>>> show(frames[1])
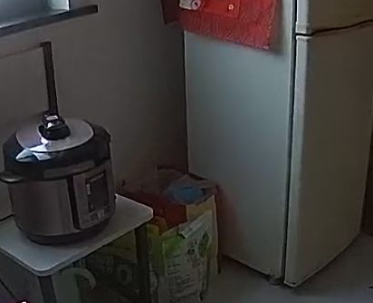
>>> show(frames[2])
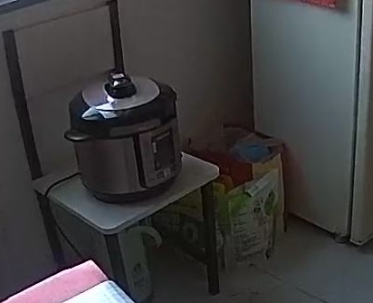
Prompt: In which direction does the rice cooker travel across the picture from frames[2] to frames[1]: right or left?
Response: Left

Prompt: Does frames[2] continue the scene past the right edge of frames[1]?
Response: No

